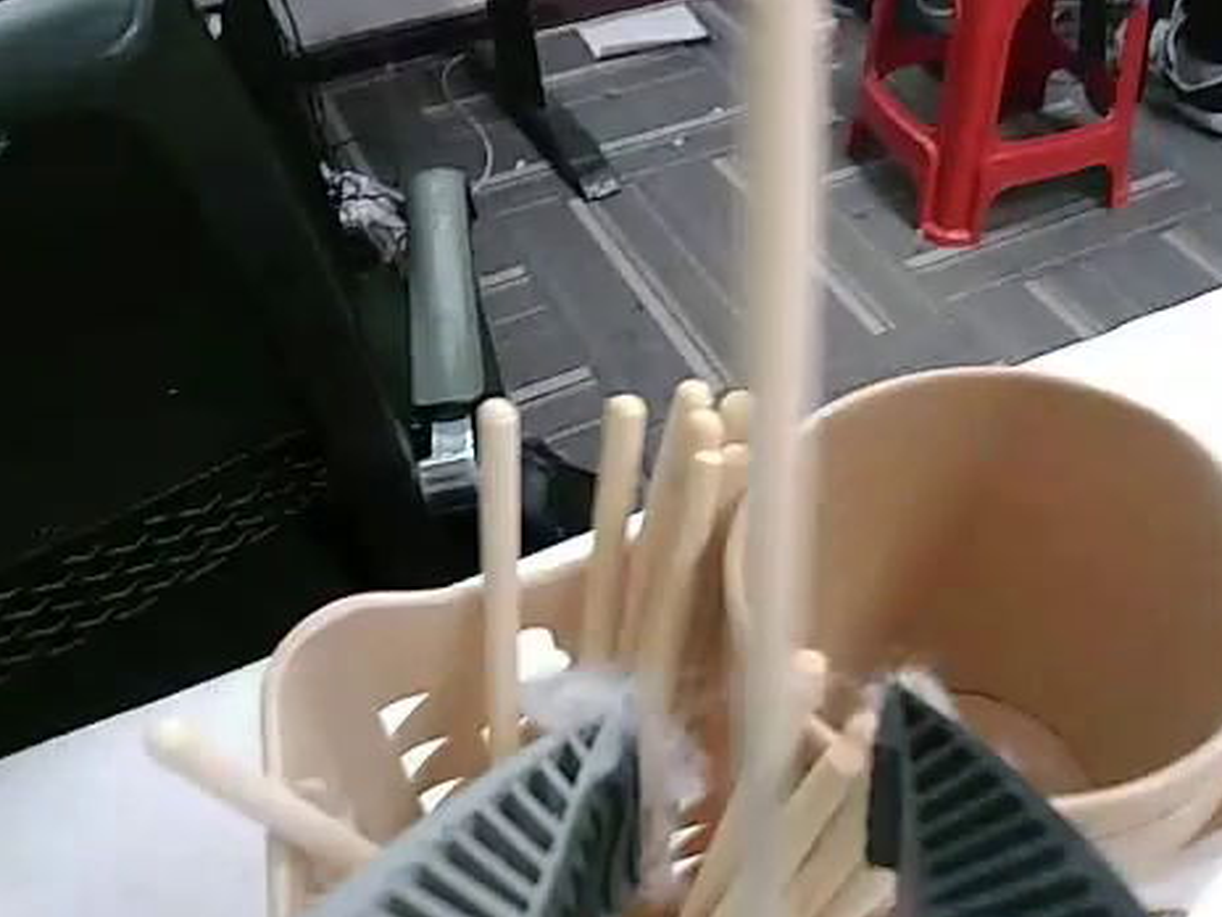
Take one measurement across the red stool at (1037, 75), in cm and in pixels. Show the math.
Real size ≈ 34.6 cm
Opposite edges: (868, 45), (1138, 94)
Size in the image = √((1138 - 868)² + (94 - 45)²) = 274 px
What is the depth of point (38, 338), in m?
0.380
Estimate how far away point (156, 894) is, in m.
0.300
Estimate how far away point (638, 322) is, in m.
1.499
